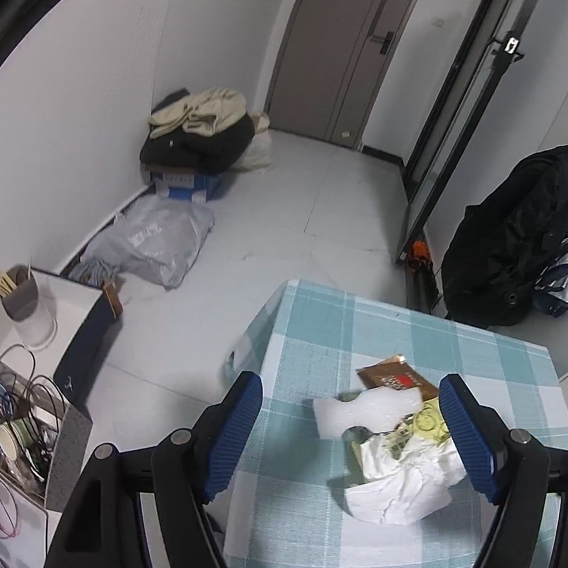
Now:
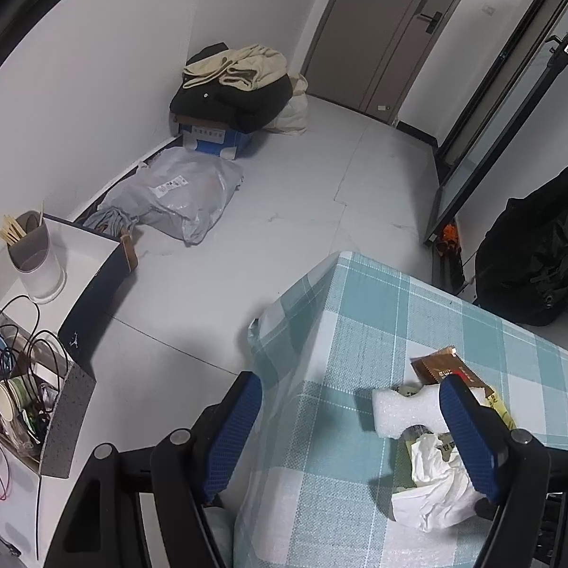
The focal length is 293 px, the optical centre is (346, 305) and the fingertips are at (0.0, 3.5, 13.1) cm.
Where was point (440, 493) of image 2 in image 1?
[393, 488]
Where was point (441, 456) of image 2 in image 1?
[390, 454]
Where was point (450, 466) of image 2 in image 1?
[400, 463]
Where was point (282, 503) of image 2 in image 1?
[239, 502]
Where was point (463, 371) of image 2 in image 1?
[409, 376]
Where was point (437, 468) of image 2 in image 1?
[387, 465]
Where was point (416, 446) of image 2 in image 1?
[366, 446]
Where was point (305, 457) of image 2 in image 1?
[258, 461]
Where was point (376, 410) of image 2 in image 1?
[317, 417]
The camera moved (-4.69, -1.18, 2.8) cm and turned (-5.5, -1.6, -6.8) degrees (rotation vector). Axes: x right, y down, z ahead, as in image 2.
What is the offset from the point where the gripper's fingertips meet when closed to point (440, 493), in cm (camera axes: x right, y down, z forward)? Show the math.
Match in image 1: (393, 488)
Lens distortion: too large to triangulate
Depth ≈ 17.8 cm
Right of the camera ≈ 7.0 cm
Down from the camera ≈ 14.1 cm
Offset = (right, down, depth) - fingertips = (7.0, 14.1, 17.8) - (0.0, 3.5, 13.1) = (7.0, 10.6, 4.7) cm
Between the fingers? no
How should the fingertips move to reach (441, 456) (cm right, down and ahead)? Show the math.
Match in image 1: (390, 454)
Lens distortion: too large to triangulate
Depth ≈ 18.6 cm
Right of the camera ≈ 6.9 cm
Down from the camera ≈ 11.1 cm
Offset = (right, down, depth) - fingertips = (6.9, 11.1, 18.6) - (0.0, 3.5, 13.1) = (6.9, 7.6, 5.5) cm
Between the fingers? no
